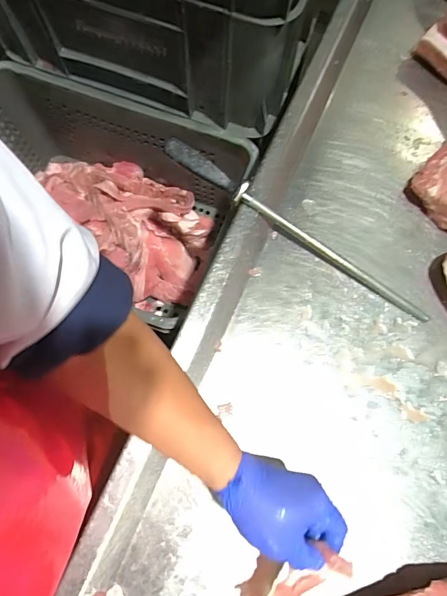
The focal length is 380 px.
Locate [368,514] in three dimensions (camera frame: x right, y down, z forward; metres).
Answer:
(0.168, 0.249, 0.444)

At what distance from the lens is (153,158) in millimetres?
788

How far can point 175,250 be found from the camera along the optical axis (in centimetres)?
80.7

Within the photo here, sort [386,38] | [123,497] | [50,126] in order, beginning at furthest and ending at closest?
1. [50,126]
2. [386,38]
3. [123,497]

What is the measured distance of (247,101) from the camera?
2.035ft

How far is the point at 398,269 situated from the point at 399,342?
4.04 inches

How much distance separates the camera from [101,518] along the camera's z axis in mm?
409

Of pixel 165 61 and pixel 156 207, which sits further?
pixel 156 207

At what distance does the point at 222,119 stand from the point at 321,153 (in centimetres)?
19.9

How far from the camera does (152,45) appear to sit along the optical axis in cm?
57.4

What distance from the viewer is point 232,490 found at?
1.089ft

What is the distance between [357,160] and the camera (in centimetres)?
57.7

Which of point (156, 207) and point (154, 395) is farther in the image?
point (156, 207)

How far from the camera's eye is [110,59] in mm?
625

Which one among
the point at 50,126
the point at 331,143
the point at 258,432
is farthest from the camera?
the point at 50,126

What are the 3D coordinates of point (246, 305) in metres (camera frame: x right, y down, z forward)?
(0.030, 0.010, 0.506)

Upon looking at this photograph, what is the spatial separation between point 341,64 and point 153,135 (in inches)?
13.34

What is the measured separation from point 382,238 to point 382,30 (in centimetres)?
39.6

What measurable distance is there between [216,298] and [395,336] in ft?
0.797

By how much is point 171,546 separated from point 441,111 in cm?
73.3

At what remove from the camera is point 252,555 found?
423mm

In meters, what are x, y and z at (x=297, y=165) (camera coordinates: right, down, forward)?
(0.107, -0.193, 0.560)
